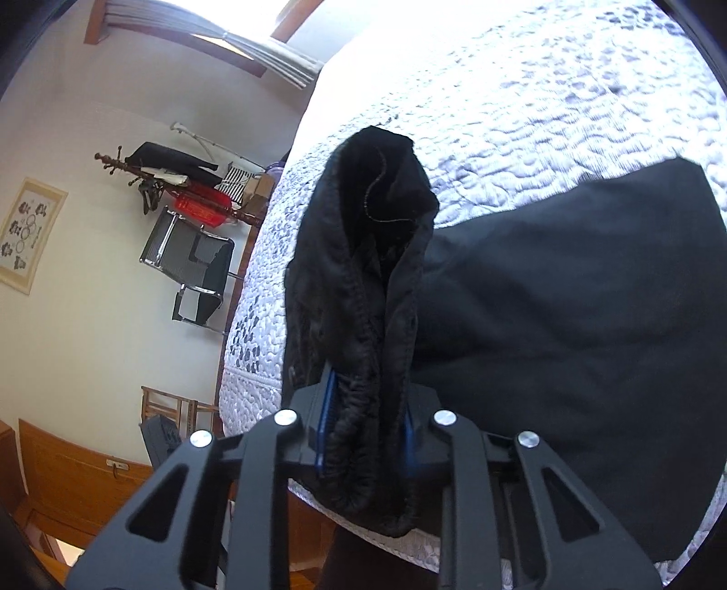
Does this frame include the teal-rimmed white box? No.
